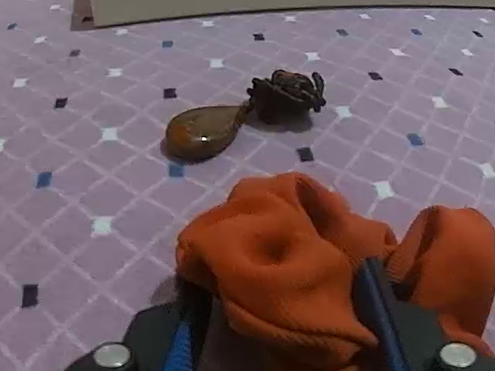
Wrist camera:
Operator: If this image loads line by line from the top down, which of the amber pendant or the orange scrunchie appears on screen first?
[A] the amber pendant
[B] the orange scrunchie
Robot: A
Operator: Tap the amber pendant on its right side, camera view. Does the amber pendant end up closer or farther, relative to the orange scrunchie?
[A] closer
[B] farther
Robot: B
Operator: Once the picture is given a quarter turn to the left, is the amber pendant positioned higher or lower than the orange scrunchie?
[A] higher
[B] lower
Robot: B
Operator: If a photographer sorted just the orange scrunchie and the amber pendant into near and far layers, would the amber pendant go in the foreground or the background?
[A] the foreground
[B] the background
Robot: B
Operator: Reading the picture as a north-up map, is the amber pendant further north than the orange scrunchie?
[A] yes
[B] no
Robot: A
